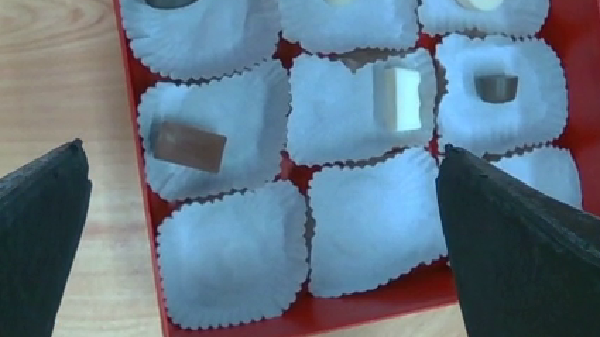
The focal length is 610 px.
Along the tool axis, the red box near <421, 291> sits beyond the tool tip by 3.9 cm.
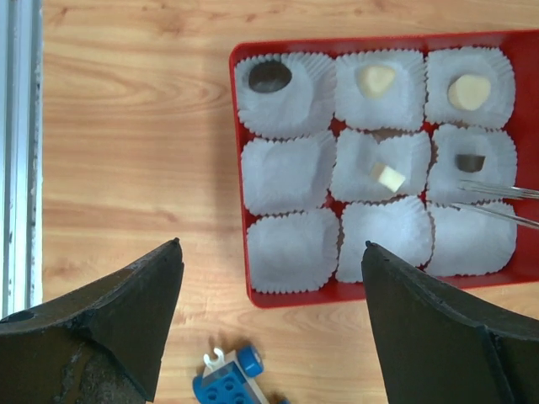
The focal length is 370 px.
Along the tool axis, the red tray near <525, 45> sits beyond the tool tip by 20.8 cm.
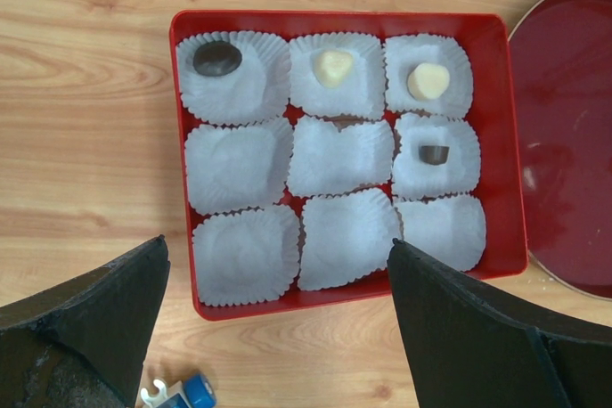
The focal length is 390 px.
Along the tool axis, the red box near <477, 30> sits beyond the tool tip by 22.0 cm.
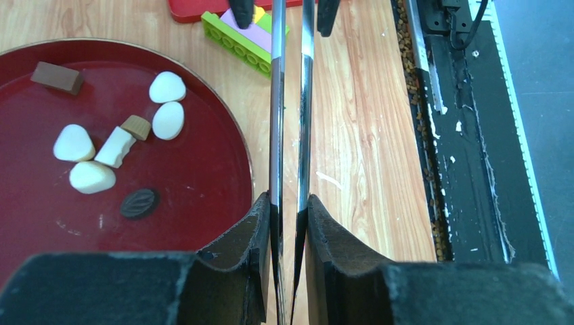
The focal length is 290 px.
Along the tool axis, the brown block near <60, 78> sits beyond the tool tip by 15.5 cm.
